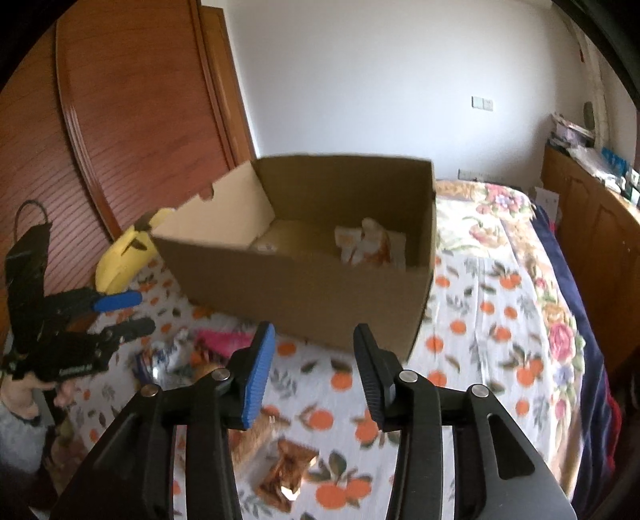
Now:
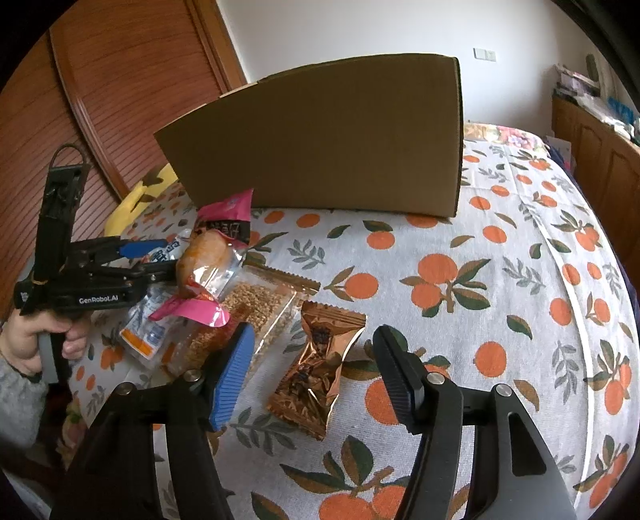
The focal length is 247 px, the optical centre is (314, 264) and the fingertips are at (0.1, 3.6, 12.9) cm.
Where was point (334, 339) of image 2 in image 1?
[297, 463]
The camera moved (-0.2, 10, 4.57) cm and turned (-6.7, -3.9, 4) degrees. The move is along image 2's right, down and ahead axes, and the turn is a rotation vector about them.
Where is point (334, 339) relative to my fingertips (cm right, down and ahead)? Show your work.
Match in image 1: (297, 463)
Lens distortion: too large to triangulate
Depth ≈ 11.4 cm
Right of the camera ≈ 1.0 cm
Down from the camera ≈ 3.6 cm
From the fingertips = (right, down, depth) - fingertips = (1.0, 3.6, 11.4) - (0.1, 3.6, 12.9) = (0.9, 0.0, -1.5) cm
Is that point where the fingertips would close? yes
